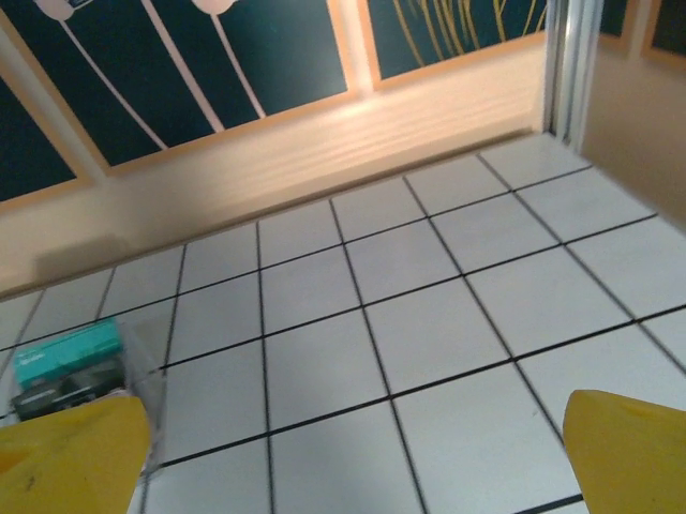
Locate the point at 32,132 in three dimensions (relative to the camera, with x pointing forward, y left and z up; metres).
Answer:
(0.479, 0.354, 0.148)

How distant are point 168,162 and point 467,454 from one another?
464mm

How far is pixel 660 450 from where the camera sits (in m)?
0.07

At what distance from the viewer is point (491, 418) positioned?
298 mm

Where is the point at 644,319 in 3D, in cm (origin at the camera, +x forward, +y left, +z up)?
(32.6, -23.5, -4.5)

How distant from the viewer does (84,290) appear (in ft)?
1.76

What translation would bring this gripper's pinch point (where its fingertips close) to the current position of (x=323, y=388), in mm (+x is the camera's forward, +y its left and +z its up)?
(256, 18, -70)

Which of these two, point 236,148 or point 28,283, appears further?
point 28,283

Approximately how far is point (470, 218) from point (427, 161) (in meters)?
0.16

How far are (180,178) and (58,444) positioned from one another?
518 millimetres

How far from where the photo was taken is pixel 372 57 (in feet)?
1.63

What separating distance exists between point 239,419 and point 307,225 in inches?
9.91

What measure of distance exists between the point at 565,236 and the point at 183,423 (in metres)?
0.39

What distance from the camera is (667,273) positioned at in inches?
13.79

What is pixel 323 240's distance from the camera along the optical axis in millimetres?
492

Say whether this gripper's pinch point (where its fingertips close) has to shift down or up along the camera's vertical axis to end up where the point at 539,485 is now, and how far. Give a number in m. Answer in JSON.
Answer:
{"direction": "down", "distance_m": 0.105}

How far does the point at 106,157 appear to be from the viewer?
0.51 metres

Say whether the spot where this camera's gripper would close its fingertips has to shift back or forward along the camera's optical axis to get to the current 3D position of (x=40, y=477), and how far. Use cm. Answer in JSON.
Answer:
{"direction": "back", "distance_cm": 2.9}

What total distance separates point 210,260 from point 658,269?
18.05 inches

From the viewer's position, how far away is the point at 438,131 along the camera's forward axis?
1.859 feet

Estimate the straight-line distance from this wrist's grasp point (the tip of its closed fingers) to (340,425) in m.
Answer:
0.24

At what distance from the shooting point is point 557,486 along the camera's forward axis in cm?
25.8

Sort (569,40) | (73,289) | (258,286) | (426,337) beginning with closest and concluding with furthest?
1. (426,337)
2. (258,286)
3. (569,40)
4. (73,289)

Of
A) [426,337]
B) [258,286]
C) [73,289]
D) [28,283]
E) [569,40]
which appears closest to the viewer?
[426,337]

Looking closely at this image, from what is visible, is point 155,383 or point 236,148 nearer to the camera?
point 155,383

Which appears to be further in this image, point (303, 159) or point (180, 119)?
point (303, 159)

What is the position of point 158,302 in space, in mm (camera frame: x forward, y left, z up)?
(482, 211, -47)
